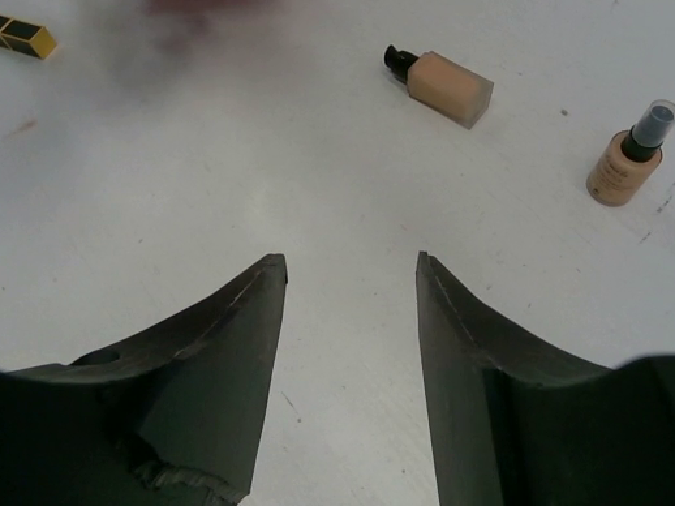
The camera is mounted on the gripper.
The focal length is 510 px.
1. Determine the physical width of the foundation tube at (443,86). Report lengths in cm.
4 centimetres
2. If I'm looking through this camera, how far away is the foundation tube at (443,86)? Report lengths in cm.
43 centimetres
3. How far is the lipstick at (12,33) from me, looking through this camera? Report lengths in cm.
48 centimetres
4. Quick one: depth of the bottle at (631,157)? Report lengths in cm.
36 centimetres
